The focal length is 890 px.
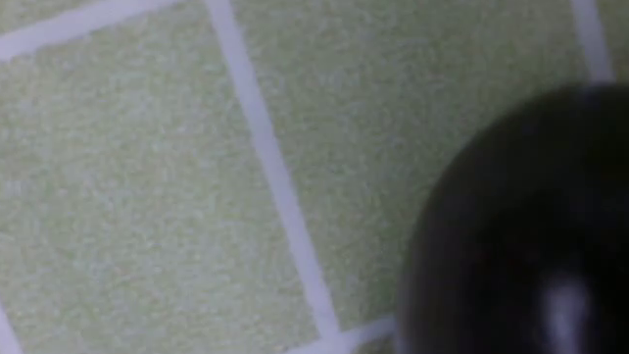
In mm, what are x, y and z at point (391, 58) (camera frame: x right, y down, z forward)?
(9, -14, 107)

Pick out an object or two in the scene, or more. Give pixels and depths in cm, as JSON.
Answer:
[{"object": "eggplant", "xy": [605, 293], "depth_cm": 8.3}]

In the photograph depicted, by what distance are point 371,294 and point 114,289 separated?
0.033 meters

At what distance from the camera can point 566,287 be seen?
0.276 ft

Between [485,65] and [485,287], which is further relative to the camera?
[485,65]

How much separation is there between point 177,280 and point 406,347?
30 mm

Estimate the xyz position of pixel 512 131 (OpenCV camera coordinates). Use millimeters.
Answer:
(20, -4, 94)

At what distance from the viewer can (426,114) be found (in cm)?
10.9

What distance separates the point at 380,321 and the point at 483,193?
0.098ft

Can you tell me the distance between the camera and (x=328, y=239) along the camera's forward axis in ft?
0.364

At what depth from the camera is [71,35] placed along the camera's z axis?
0.330 feet

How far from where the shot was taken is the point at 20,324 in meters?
0.108

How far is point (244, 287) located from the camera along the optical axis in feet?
0.363

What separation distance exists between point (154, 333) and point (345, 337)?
0.081ft

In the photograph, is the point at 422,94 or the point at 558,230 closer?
the point at 558,230

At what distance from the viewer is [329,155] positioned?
10.9cm

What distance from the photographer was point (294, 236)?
0.110 m
